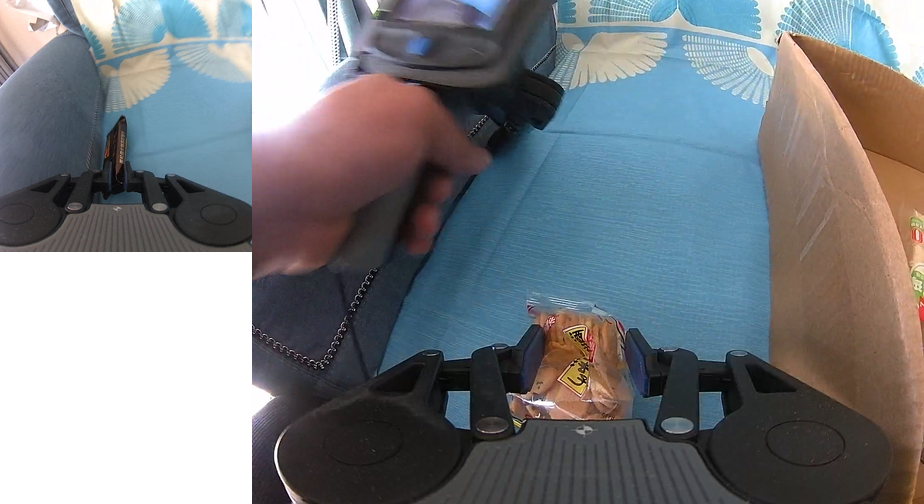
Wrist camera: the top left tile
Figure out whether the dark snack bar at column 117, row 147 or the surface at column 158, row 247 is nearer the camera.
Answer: the surface at column 158, row 247
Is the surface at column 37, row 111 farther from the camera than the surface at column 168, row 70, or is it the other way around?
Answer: the surface at column 168, row 70
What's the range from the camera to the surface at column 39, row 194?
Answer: 6.0 centimeters
